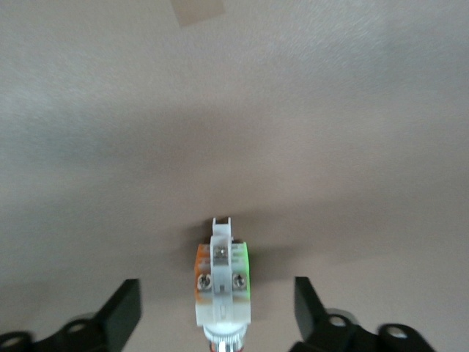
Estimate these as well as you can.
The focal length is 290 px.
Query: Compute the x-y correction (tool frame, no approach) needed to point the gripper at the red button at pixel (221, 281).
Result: 2 millimetres right and 10 millimetres up
